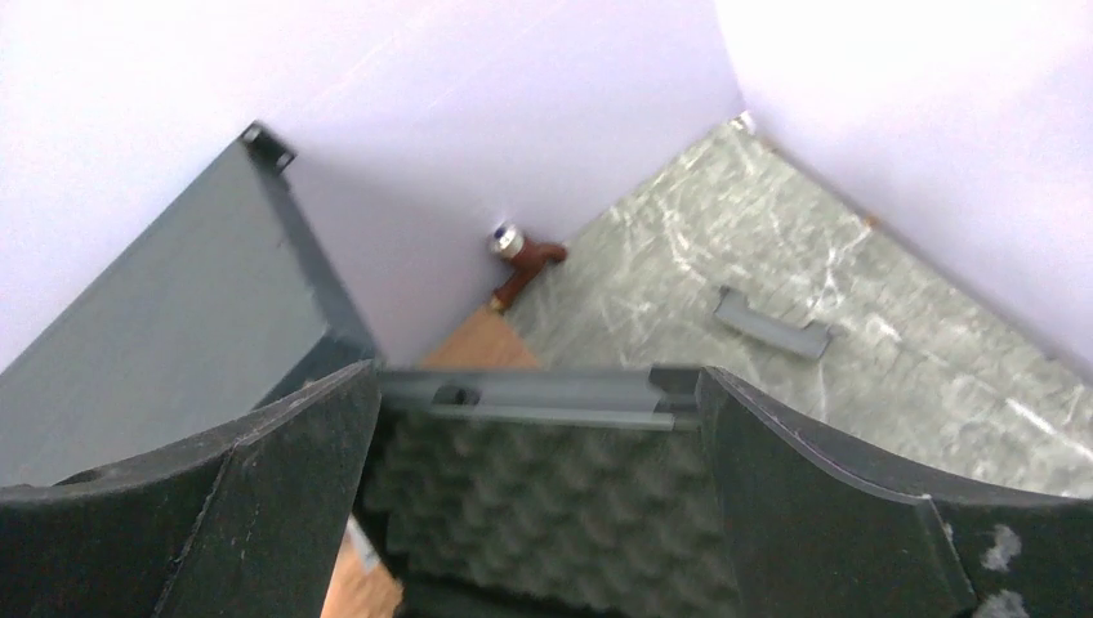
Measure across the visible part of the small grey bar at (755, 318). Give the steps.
True size ~ 10.3 cm
Edges: (716, 304), (827, 346)
Apparent size = sqrt((827 - 716)**2 + (346 - 304)**2) = 119 px
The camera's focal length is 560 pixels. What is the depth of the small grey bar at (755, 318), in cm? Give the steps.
Distance from the camera = focal length * true size / apparent size = 560 * 10.3 / 119 = 48.5 cm
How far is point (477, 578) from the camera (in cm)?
45.0
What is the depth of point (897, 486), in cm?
6.9
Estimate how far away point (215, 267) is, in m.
0.357
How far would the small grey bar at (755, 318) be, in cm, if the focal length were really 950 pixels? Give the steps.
Distance from the camera = focal length * true size / apparent size = 950 * 10.3 / 119 = 82.2 cm
